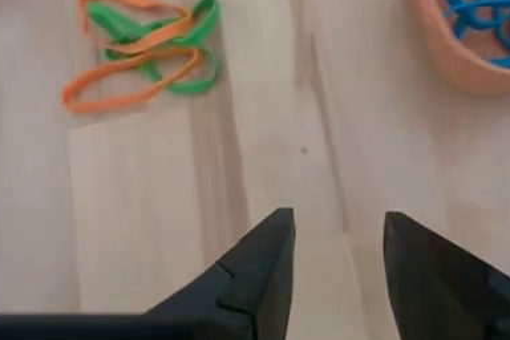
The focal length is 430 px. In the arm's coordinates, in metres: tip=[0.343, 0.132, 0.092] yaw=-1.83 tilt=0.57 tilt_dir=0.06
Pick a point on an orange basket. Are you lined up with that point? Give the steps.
Orange basket: pixel (461, 51)
Going straight down, the gripper lands at: (365, 227)
Gap right in the picture ≈ 0.038 m
Gap up in the picture ≈ 0.060 m
Picture right, in the arm's axes = (cos(yaw), sin(yaw)) = (cos(-1.83), sin(-1.83)) = (-0.256, -0.967)
Picture up, in the arm's axes = (-sin(yaw), cos(yaw)) = (0.967, -0.256)
Move = gap right × picture right + gap up × picture up = 0.038 × (-0.256, -0.967) + 0.060 × (0.967, -0.256) = (0.048, -0.052) m
Target = tip + move = (0.343, 0.132) + (0.048, -0.052) = (0.391, 0.080) m
Distance to move = √(0.048² + (-0.052)²) = 0.071 m
Lined up (within 0.02 m)? 0.071 ≥ 0.02, so no
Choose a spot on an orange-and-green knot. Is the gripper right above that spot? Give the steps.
Orange-and-green knot: pixel (138, 44)
Going straight down, the gripper lands at: (365, 227)
Gap right in the picture ≈ -0.115 m
Gap up in the picture ≈ 0.093 m
Picture right, in the arm's axes = (cos(yaw), sin(yaw)) = (cos(-1.83), sin(-1.83)) = (-0.256, -0.967)
Picture up, in the arm's axes = (-sin(yaw), cos(yaw)) = (0.967, -0.256)
Move = gap right × picture right + gap up × picture up = -0.115 × (-0.256, -0.967) + 0.093 × (0.967, -0.256) = (0.119, 0.087) m
Target = tip + move = (0.343, 0.132) + (0.119, 0.087) = (0.462, 0.219) m
Distance to move = √(0.119² + 0.087²) = 0.147 m
Lined up (within 0.02 m)? 0.147 ≥ 0.02, so no
